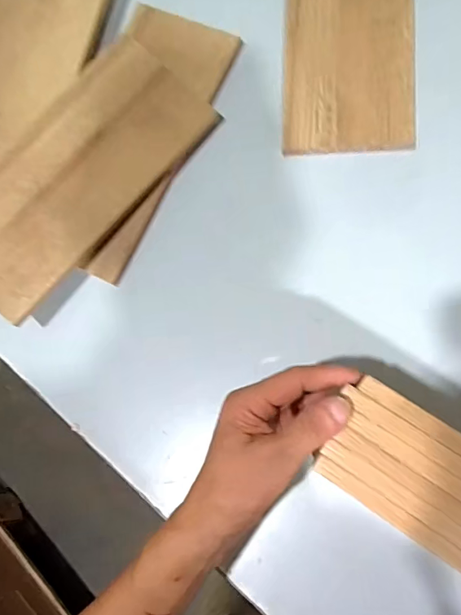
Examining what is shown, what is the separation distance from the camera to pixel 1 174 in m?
0.494

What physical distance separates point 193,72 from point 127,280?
0.758ft

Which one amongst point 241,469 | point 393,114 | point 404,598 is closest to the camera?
point 241,469

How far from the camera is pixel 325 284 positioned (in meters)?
0.467

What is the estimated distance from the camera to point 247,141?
49.3 cm

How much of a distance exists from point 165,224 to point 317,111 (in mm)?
194

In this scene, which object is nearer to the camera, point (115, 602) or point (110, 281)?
point (115, 602)

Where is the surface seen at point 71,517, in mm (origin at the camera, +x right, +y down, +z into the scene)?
(-481, 639, 1305)

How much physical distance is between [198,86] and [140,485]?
1.386 ft

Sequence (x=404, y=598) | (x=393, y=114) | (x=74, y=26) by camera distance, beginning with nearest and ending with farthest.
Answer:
1. (x=404, y=598)
2. (x=393, y=114)
3. (x=74, y=26)

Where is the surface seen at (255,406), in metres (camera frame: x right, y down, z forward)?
(0.017, 0.066, 0.286)

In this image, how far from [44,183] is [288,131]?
0.254 m

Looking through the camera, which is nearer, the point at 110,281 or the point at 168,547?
the point at 168,547

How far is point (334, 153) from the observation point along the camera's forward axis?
18.29 inches

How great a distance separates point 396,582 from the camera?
1.167 feet

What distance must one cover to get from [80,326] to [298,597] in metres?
0.347

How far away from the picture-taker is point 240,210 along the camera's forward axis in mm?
479

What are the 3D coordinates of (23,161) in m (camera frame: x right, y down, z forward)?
(-0.210, -0.145, 0.495)

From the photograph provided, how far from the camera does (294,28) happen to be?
1.688ft

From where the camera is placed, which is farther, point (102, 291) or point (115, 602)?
point (102, 291)

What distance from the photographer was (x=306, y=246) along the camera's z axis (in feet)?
1.537

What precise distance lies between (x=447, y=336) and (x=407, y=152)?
0.186 meters

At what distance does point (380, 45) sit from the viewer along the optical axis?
48.7 cm
